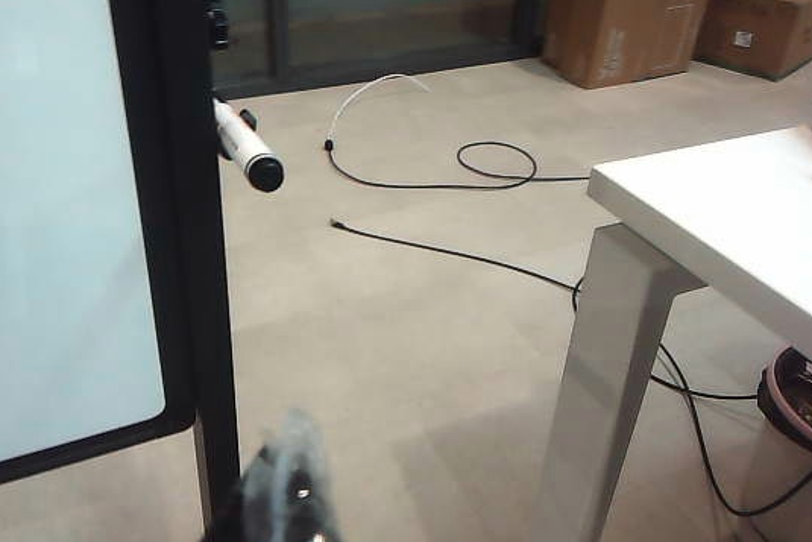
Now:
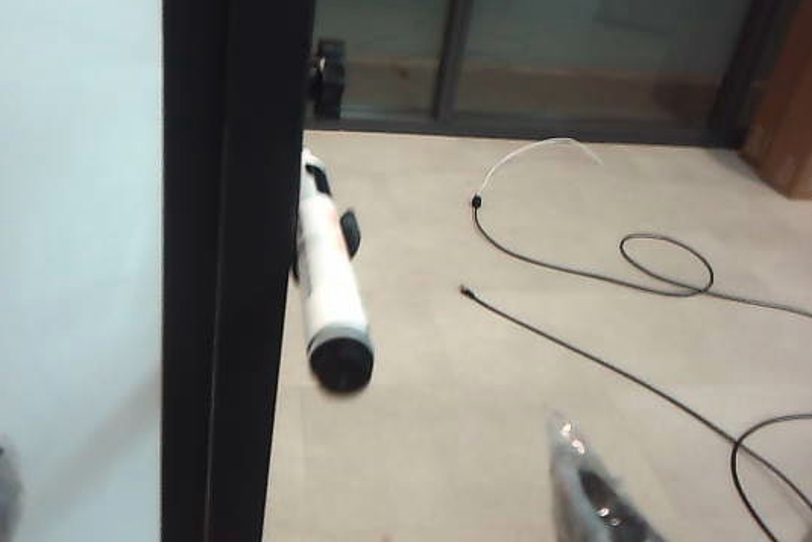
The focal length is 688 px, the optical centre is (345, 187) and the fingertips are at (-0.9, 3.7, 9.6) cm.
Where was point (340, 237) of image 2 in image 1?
[243, 122]
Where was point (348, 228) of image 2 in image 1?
[246, 118]
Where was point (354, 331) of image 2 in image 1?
[269, 154]
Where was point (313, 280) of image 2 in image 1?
[236, 141]
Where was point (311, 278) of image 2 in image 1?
[235, 141]
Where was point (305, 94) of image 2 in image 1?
[211, 28]
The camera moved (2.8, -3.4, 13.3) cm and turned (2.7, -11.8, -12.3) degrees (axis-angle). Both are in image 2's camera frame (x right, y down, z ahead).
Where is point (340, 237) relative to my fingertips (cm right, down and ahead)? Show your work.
In image 1: (243, 122)
Lens distortion: small
Without the rotation = (243, 122) rotated by (-2.7, 11.8, 12.3) degrees = (397, 150)
Shift in y = 150 - 237 = -87 px
Pixels from centre = 150 - 187 = -37 px
Depth = (focal length · move down - pixels from centre · move ahead) / shift = (688 · (-3.4) - (-37) · 13.3) / (-87) = (-2339.2 - (-492.1)) / (-87) = -1847.1 / (-87) = 21.2 cm
Right of the camera = (x - centre x) · depth / focal length = (340 - 345) · 21.2 / 688 = -0.2 cm
Down from the camera = (y - centre y) · depth / focal length = (237 - 187) · 21.2 / 688 = 1.5 cm
From the fingertips = (right, down, depth) - fingertips = (-0.2, 1.5, 21.2) - (-0.9, 3.7, 9.6) = (0.7, -2.2, 11.6) cm
Is that point where the fingertips would close? no
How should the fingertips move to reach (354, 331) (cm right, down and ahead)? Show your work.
In image 1: (269, 154)
Lens distortion: small
Without the rotation = (269, 154) rotated by (-2.7, 11.8, 12.3) degrees = (415, 186)
Shift in y = 186 - 331 = -145 px
Pixels from centre = 186 - 187 = -1 px
Depth = (focal length · move down - pixels from centre · move ahead) / shift = (688 · (-3.4) - (-1) · 13.3) / (-145) = (-2339.2 - (-13.3)) / (-145) = -2325.9 / (-145) = 16.0 cm
Right of the camera = (x - centre x) · depth / focal length = (354 - 345) · 16.0 / 688 = 0.2 cm
Down from the camera = (y - centre y) · depth / focal length = (331 - 187) · 16.0 / 688 = 3.3 cm
From the fingertips = (right, down, depth) - fingertips = (0.2, 3.3, 16.0) - (-0.9, 3.7, 9.6) = (1.1, -0.4, 6.4) cm
Is that point where the fingertips would close? no
